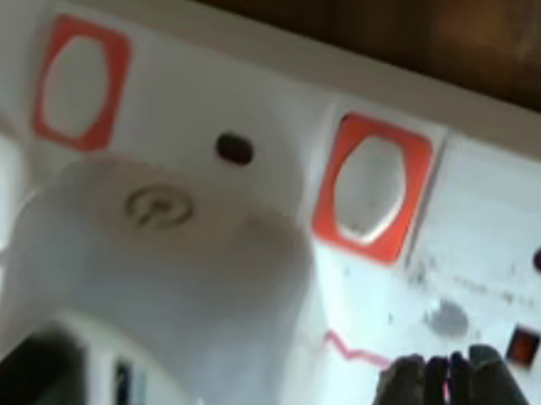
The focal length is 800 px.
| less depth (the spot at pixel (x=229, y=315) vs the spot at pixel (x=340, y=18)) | spot at pixel (x=229, y=315) |
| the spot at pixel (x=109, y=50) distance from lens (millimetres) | 142 |
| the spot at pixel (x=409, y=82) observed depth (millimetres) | 133 |
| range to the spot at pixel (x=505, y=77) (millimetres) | 131 |
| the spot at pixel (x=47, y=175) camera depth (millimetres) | 152 |
